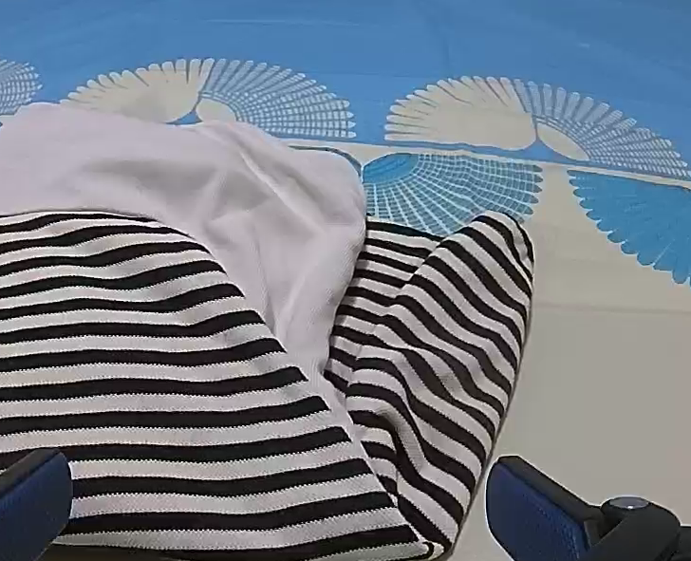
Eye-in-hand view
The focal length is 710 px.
what depth is pixel <644, 165> at
In cm, please.

51.1

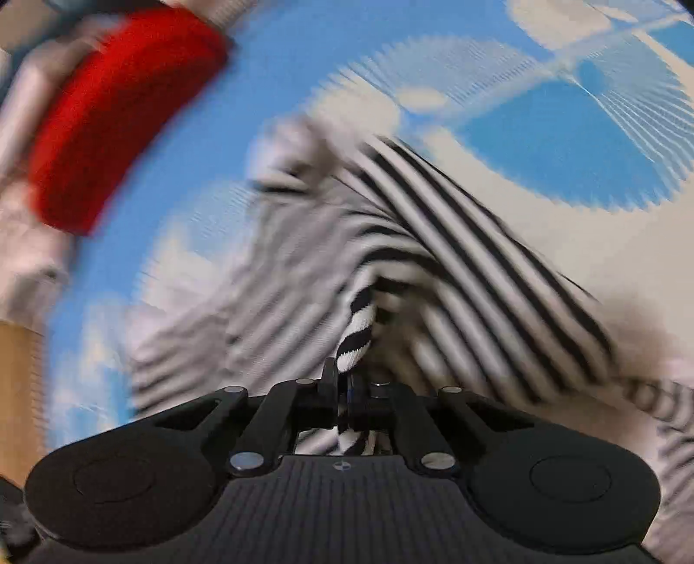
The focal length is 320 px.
what depth is pixel <129, 86> at
In cm, please.

40.4

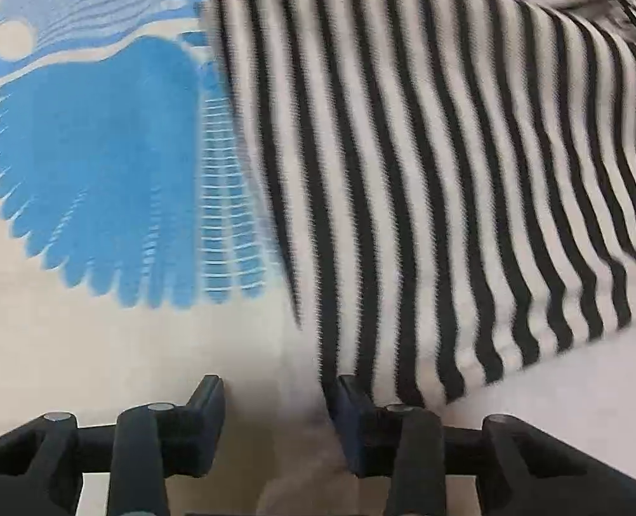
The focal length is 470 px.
what depth is pixel <352, 54> at
In cm, please.

19.1

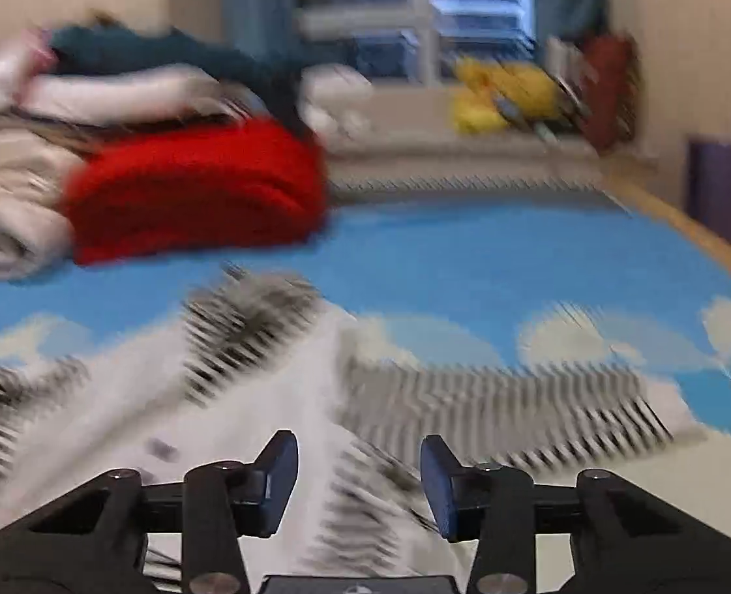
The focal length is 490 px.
what depth is pixel <203, 227> at
In cm, please.

97.7

